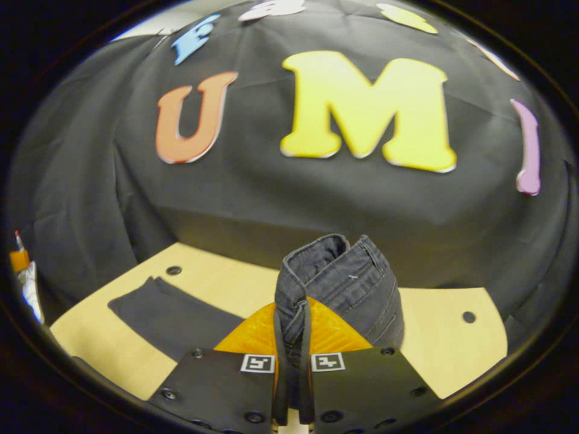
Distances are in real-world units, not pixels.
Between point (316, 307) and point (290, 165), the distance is 0.338 m.
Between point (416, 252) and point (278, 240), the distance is 0.336 m.
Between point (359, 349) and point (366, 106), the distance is 0.415 m.
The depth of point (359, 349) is 0.068 m.
